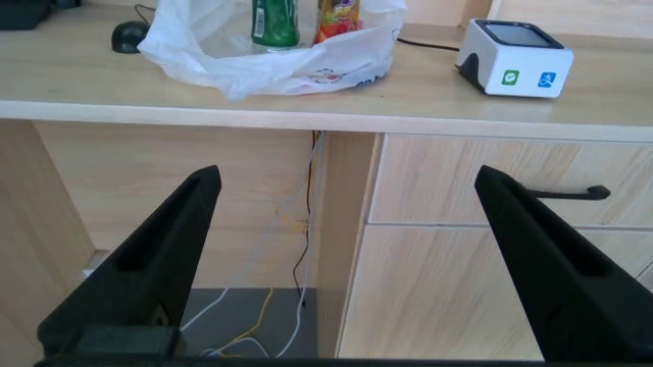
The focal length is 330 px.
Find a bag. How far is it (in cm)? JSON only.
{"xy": [255, 66], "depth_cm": 29.7}
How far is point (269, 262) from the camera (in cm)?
118.6
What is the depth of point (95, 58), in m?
0.435
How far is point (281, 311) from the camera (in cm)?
118.2
